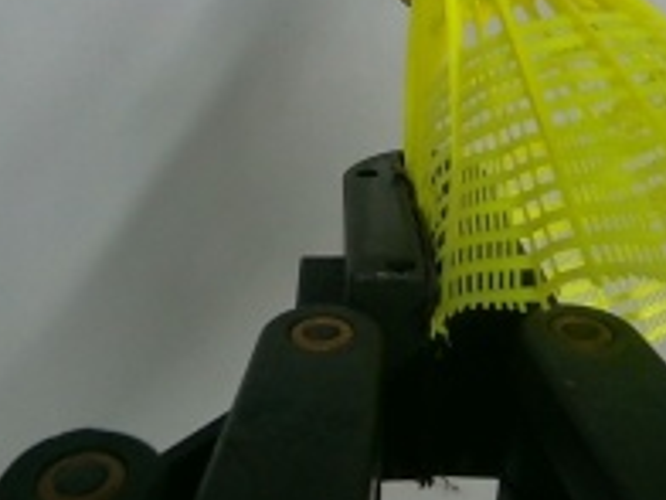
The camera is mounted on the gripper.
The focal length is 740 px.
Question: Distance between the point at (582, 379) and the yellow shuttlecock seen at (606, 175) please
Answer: roughly 2.4 centimeters

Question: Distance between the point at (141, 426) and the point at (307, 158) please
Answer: roughly 8.3 centimeters

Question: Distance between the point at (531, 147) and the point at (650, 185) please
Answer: roughly 1.3 centimeters

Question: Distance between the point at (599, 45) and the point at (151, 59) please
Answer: roughly 13.7 centimeters

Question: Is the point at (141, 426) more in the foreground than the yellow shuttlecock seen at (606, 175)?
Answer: no

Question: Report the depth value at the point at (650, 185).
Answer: roughly 7.9 centimeters

